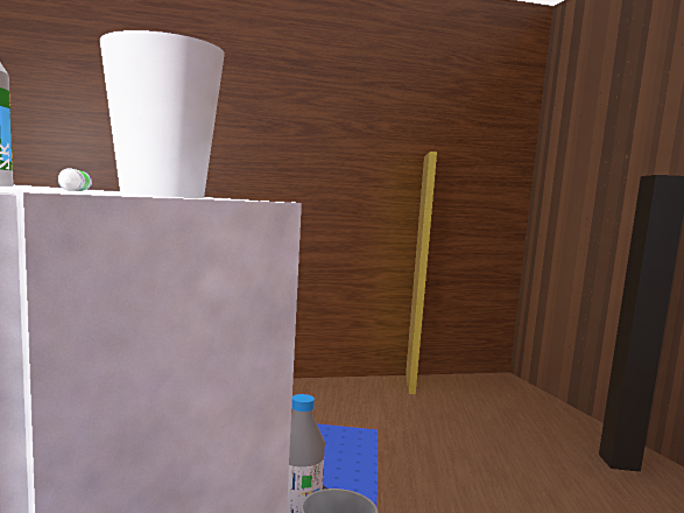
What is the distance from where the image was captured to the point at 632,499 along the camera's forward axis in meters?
2.378

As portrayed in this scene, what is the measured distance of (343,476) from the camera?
92.9 cm

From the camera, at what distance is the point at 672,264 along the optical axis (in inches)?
100.22

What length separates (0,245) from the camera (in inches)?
9.70

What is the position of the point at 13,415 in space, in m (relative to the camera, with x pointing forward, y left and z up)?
(0.257, 0.161, -0.078)

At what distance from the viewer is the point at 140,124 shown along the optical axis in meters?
0.346

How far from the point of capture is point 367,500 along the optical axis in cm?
66.2

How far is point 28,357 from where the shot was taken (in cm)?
25.4

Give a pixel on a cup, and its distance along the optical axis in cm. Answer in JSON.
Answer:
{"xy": [161, 110], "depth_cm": 34.6}

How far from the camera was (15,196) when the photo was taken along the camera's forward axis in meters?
0.250

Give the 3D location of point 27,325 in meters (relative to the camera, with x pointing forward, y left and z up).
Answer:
(0.252, 0.149, -0.033)

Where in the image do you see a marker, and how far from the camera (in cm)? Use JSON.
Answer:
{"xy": [75, 180], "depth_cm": 38.2}
